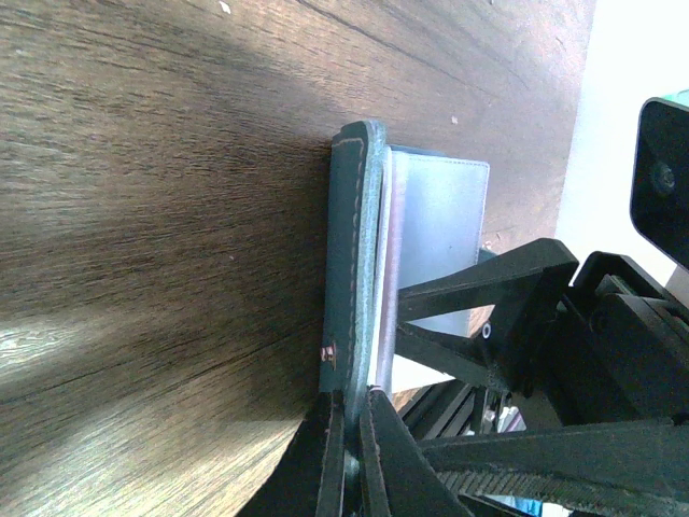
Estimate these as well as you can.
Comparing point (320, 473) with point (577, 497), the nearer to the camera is point (320, 473).
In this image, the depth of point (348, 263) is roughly 0.10 m.
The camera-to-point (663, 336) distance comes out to 0.12 m.
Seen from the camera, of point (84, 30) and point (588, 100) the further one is point (588, 100).
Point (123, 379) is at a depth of 0.09 m.
